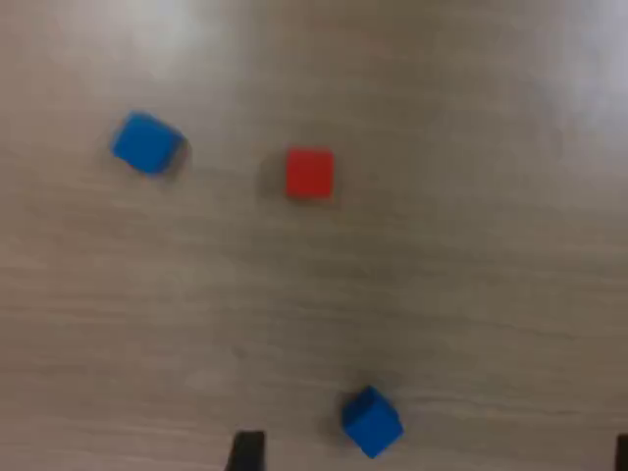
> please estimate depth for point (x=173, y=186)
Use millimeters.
The depth is 344 mm.
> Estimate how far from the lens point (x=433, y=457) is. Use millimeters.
Approximately 375 mm.
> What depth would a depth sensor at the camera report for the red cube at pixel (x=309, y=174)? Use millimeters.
Maybe 320 mm.
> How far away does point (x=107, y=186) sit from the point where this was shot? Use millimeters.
It's 344 mm away.
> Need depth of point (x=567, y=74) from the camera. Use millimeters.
Looks like 340 mm.
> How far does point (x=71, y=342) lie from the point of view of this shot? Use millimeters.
Point (x=71, y=342) sits about 357 mm away.
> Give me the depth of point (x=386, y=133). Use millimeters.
343 mm or so.
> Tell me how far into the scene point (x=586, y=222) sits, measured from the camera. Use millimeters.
The camera is 354 mm from point (x=586, y=222).
